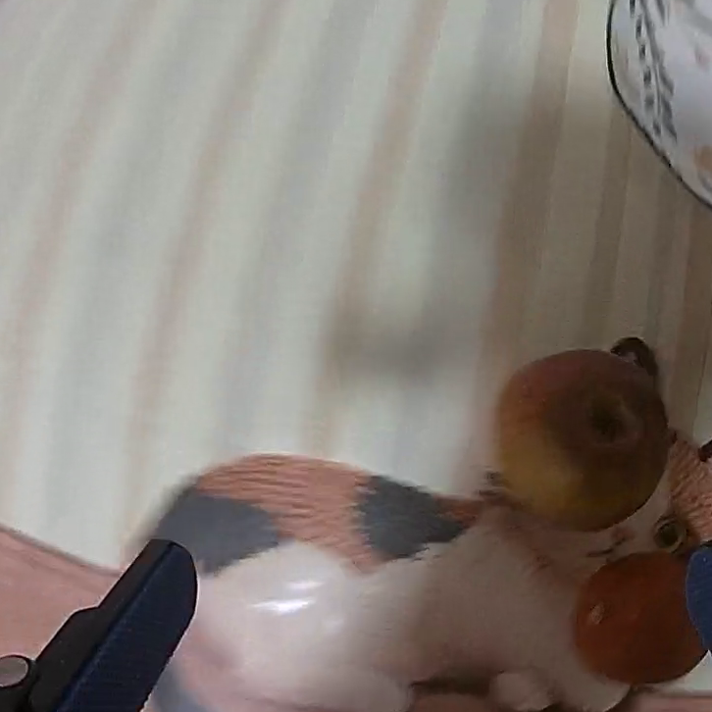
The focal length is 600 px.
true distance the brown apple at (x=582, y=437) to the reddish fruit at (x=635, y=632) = 7.5 cm
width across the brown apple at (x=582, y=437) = 5.9 cm
